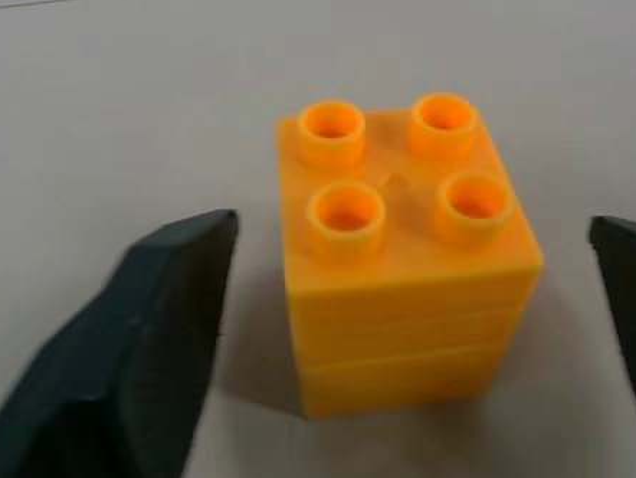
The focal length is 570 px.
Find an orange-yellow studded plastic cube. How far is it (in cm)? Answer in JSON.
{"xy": [405, 259], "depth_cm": 7.6}
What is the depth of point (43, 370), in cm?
6.0
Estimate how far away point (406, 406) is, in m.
0.10
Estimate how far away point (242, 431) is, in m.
0.09
